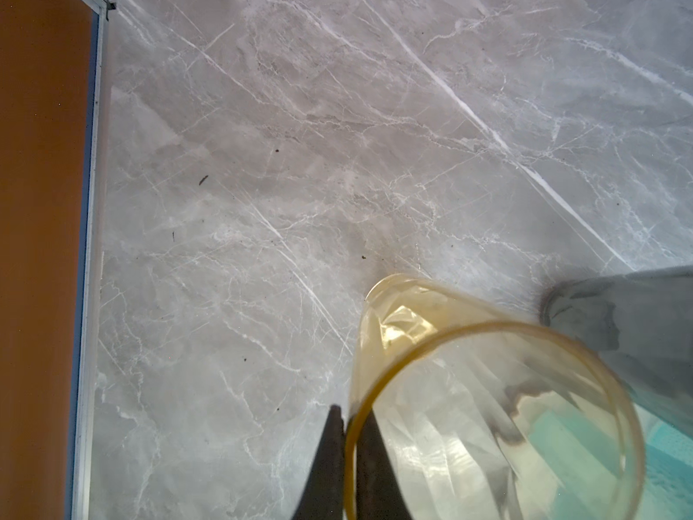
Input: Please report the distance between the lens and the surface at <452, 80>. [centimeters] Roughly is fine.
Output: 26 cm
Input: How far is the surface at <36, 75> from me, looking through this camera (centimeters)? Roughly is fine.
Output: 31 cm
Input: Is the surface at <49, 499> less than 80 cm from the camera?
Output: Yes
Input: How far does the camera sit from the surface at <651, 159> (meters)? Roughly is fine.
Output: 0.24 m
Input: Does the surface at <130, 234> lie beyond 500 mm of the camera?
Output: No
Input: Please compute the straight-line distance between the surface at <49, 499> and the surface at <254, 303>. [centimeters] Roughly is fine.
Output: 30 cm
